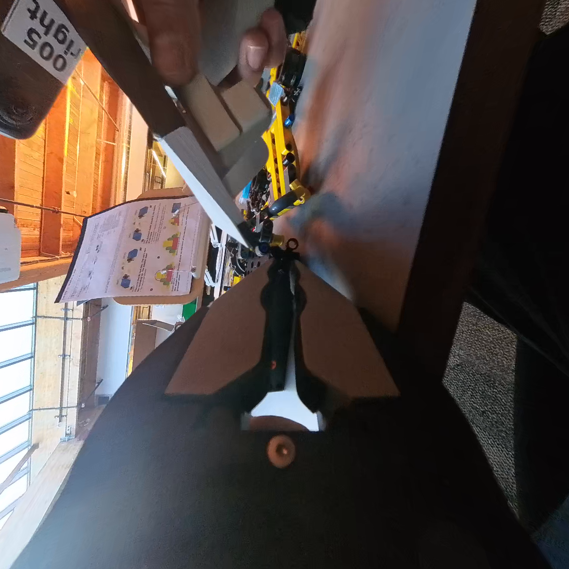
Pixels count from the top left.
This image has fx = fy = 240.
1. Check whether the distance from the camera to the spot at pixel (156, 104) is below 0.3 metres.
yep
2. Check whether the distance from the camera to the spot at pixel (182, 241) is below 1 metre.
yep
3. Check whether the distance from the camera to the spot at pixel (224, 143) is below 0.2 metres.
yep
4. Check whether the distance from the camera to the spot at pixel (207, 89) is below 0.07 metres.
nope
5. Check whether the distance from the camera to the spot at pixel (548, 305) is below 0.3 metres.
yep
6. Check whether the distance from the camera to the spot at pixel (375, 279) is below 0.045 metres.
nope
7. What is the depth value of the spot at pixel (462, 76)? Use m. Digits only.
0.079
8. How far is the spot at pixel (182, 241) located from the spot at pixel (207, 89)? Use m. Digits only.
0.540
